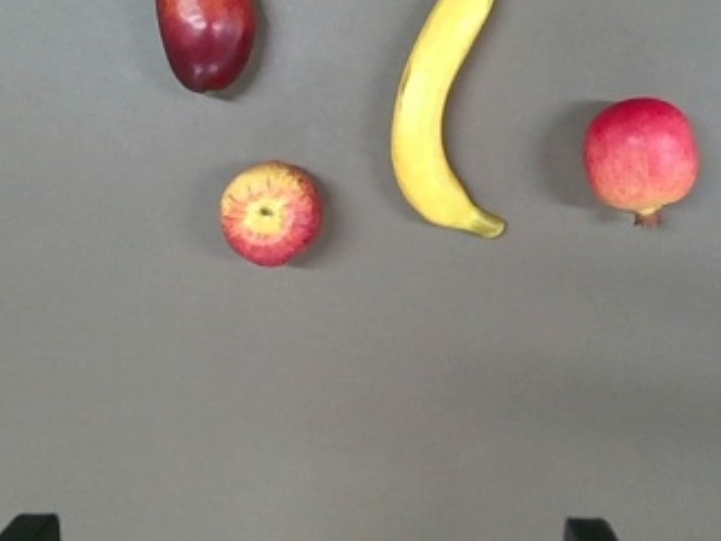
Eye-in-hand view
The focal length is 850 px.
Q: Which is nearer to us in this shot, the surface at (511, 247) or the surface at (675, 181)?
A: The surface at (675, 181) sits closer.
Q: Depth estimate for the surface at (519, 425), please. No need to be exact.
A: 66 centimetres or so.
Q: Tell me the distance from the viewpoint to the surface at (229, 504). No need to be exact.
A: Roughly 69 centimetres from the viewpoint.
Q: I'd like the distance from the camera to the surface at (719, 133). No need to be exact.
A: It's roughly 61 centimetres from the lens.
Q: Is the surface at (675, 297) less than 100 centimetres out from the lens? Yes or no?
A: yes
